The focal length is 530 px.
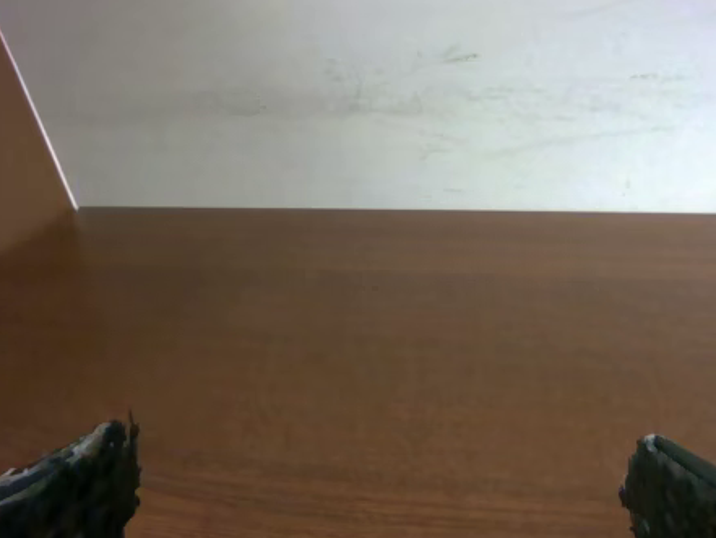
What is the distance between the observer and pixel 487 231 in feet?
1.852

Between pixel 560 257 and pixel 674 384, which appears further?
pixel 560 257

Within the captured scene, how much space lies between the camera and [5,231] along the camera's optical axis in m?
0.652

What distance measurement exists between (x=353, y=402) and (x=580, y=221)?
351 millimetres

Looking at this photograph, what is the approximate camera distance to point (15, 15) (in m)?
0.626

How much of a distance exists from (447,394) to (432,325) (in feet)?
0.262

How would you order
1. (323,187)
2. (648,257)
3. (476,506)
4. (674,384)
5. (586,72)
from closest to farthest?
(476,506) < (674,384) < (648,257) < (586,72) < (323,187)

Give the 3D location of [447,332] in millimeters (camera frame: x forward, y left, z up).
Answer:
(418, -72, -51)

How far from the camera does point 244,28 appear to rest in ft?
1.887

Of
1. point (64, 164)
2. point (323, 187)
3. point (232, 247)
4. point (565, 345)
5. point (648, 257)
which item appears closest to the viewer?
point (565, 345)

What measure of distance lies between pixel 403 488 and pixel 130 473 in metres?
0.227

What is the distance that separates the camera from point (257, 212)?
673 millimetres

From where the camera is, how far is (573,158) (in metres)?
0.561

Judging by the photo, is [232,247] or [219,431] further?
[232,247]

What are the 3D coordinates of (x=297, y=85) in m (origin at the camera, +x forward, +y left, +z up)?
(0.592, 0.066, 0.204)

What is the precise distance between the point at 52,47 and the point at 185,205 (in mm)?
229

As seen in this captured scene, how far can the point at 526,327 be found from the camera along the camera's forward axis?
411 mm

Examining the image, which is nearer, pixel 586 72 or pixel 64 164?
pixel 586 72

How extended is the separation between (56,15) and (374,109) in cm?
37.5

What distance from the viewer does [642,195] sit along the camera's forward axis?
22.17 inches

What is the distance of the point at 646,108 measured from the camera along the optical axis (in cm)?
52.0

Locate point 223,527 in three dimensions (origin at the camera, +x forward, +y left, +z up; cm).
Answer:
(28.5, 7.2, -13.9)
